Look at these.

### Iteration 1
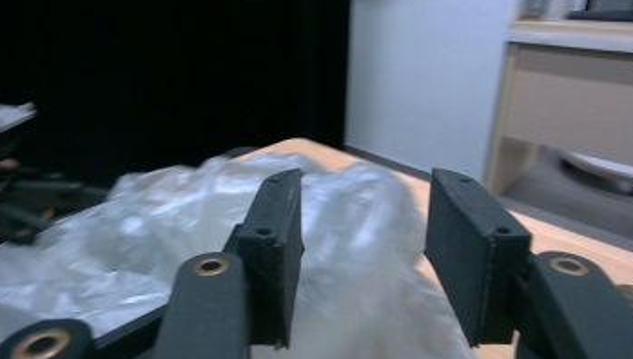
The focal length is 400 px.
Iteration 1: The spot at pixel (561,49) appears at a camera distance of 1.19m.

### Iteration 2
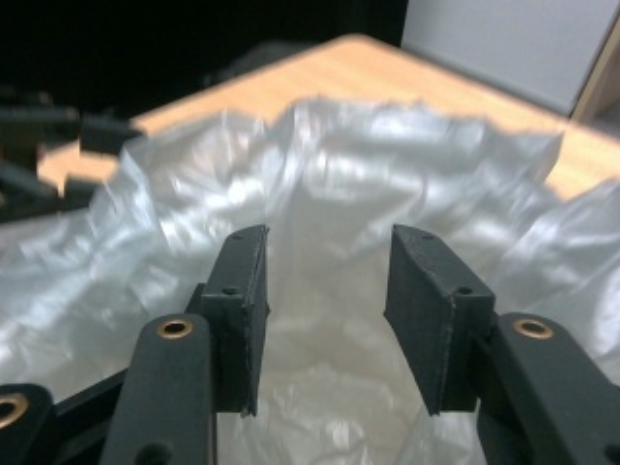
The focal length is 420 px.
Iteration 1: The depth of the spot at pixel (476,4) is 1.31m.
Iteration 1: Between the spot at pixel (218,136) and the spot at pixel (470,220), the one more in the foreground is the spot at pixel (470,220).
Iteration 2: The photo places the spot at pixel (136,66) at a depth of 1.28m.
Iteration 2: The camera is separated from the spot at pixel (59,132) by 0.24m.
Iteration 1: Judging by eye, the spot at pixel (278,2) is 1.49m from the camera.
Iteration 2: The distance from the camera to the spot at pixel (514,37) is 1.34m.
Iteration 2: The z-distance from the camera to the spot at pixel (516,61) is 1.38m.
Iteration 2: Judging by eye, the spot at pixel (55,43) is 1.09m from the camera.
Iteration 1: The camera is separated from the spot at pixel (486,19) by 1.30m.
